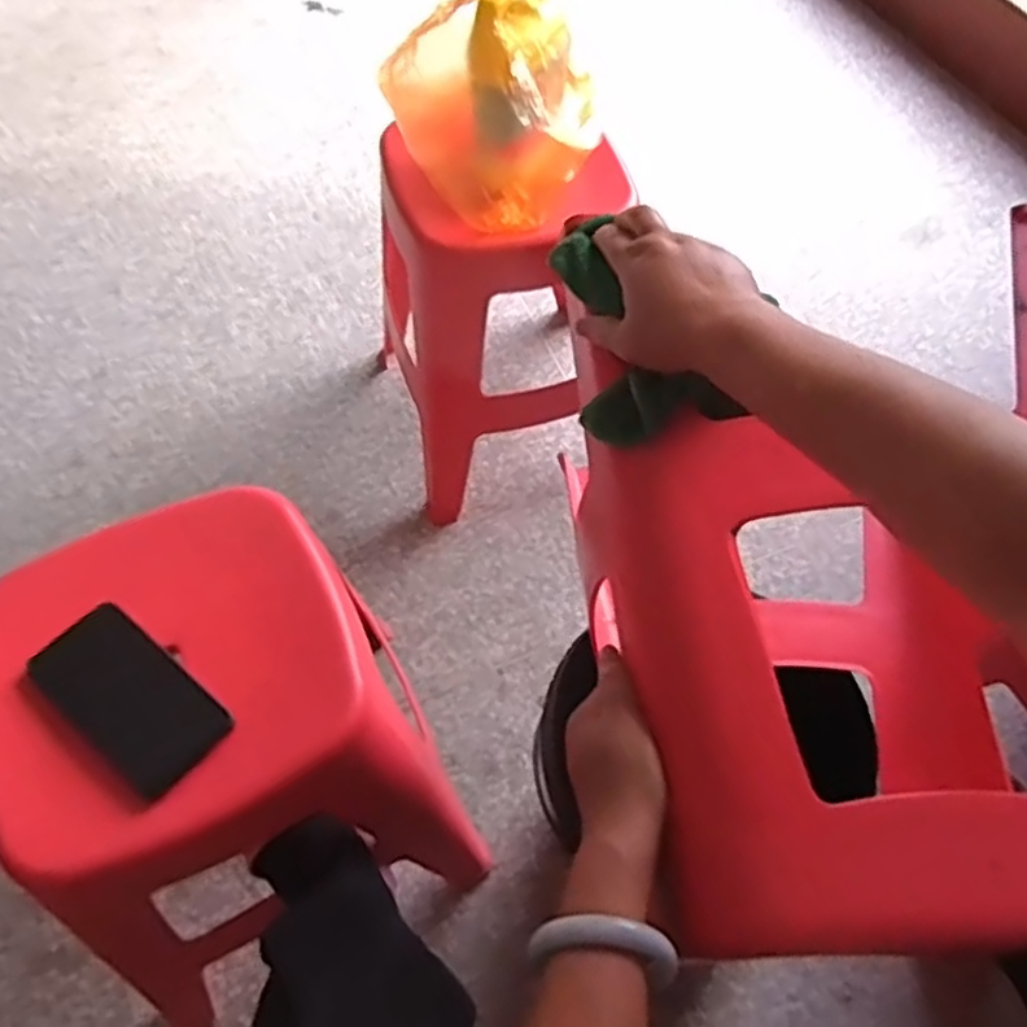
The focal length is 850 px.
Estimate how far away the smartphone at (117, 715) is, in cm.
66.8
